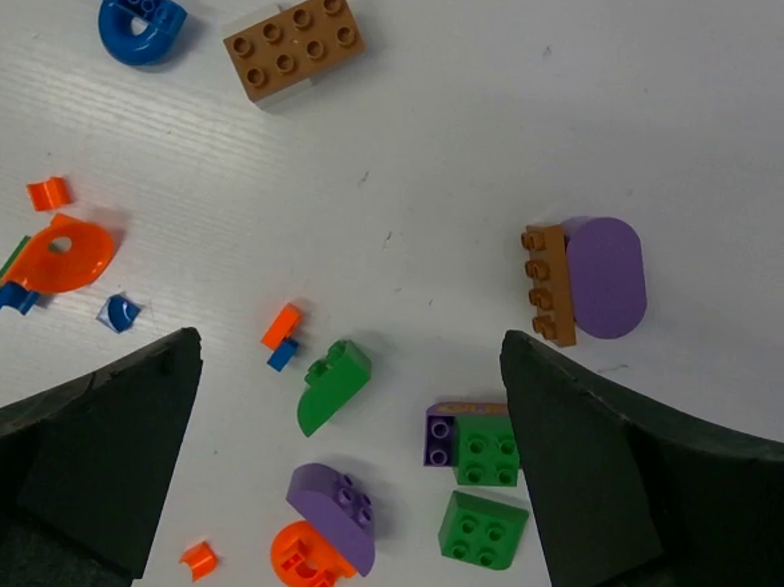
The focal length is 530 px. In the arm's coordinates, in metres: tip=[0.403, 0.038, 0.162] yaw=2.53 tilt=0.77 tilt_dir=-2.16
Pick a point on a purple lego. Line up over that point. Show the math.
Purple lego: pixel (325, 495)
Spot straight below the gripper: (365, 281)
Error right in the image ≈ -0.021 m
Error up in the image ≈ -0.113 m
Image right, in the arm's axes = (cos(yaw), sin(yaw)) = (cos(2.53), sin(2.53)) = (-0.819, 0.574)
Image up, in the arm's axes = (-sin(yaw), cos(yaw)) = (-0.574, -0.819)
Move = error right * image right + error up * image up = -0.021 * (-0.819, 0.574) + (-0.113) * (-0.574, -0.819) = (0.082, 0.080) m
Target = tip + move = (0.403, 0.038) + (0.082, 0.080) = (0.485, 0.118) m
Distance to move = sqrt(0.082^2 + 0.080^2) = 0.115 m
Lined up before the move (within 0.02 m)? 0.115 >= 0.02, so no
